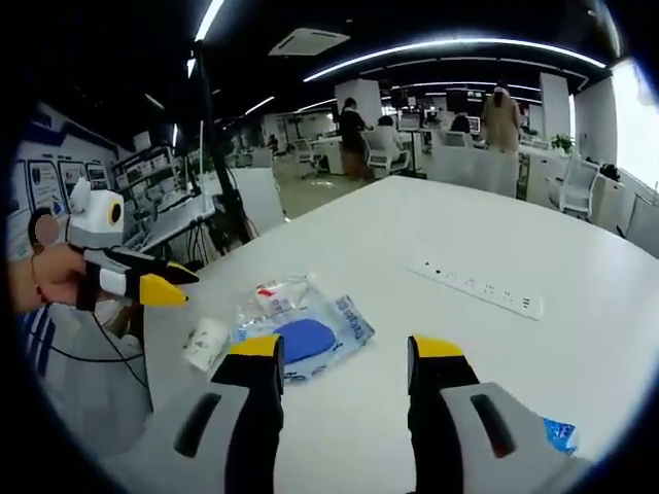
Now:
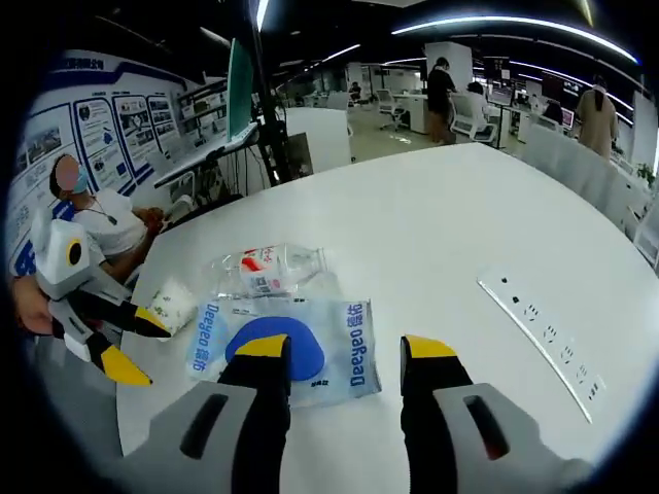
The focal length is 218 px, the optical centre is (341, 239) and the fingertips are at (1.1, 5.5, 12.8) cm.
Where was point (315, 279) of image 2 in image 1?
[308, 294]
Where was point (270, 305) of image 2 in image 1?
[284, 317]
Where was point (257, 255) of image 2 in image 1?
[267, 286]
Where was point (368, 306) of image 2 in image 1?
[348, 297]
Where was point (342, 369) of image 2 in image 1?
[347, 333]
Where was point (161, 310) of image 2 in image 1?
[202, 343]
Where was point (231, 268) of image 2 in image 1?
[251, 299]
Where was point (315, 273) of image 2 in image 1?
[306, 290]
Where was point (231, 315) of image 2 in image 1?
[257, 333]
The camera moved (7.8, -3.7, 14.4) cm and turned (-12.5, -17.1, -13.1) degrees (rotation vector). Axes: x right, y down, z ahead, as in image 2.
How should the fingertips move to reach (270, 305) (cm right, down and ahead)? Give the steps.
Match in image 1: (284, 317)
Lens distortion: small
Corrected for the turn = (284, 317) rotated by (12.5, 17.1, 13.1) degrees = (342, 258)
Disparity in x = 342 − 270 = 72 px
Pixels from centre = 342 − 341 = 1 px
Depth = (focal length × move right − pixels from centre × move ahead) / disparity = (218 × 7.8 − 1 × 14.4) / 72 = (1700.4 − 14.4) / 72 = 1686 / 72 = 23.4 cm
Right of the camera ≈ -8.2 cm
Down from the camera ≈ 7.6 cm
Offset = (right, down, depth) − fingertips = (-8.2, 7.6, 23.4) − (1.1, 5.5, 12.8) = (-9.3, 2.1, 10.6) cm
Between the fingers? no
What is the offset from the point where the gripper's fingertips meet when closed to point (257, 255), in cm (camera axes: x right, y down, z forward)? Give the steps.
Match in image 1: (267, 286)
Lens distortion: small
Corrected for the turn = (267, 286) rotated by (12.5, 17.1, 13.1) degrees = (332, 227)
Disparity in x = 332 − 257 = 75 px
Pixels from centre = 332 − 341 = -9 px
Depth = (focal length × move right − pixels from centre × move ahead) / disparity = (218 × 7.8 − (-9) × 14.4) / 75 = (1700.4 − (-129.6)) / 75 = 1830 / 75 = 24.4 cm
Right of the camera ≈ -9.8 cm
Down from the camera ≈ 1.9 cm
Offset = (right, down, depth) − fingertips = (-9.8, 1.9, 24.4) − (1.1, 5.5, 12.8) = (-10.9, -3.6, 11.6) cm
Between the fingers? no
